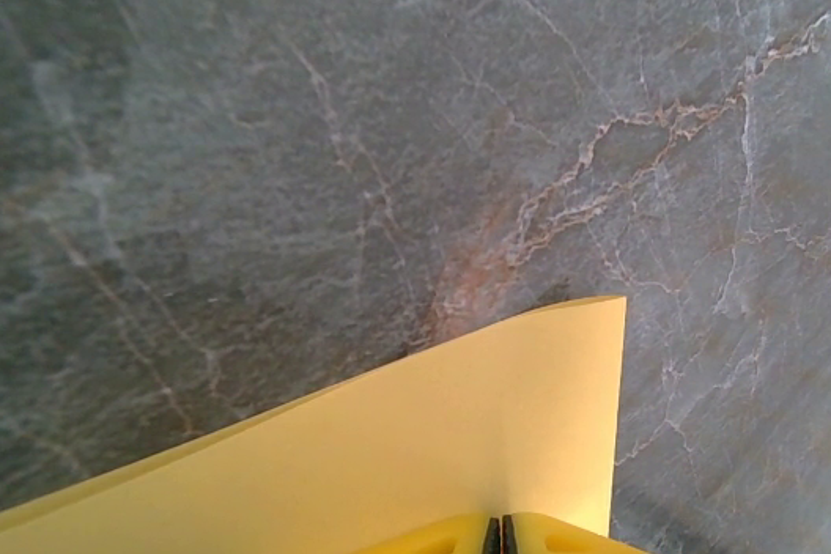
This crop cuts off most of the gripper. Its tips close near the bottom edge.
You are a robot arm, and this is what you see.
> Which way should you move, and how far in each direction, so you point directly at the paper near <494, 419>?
left 0.000 m, up 0.022 m
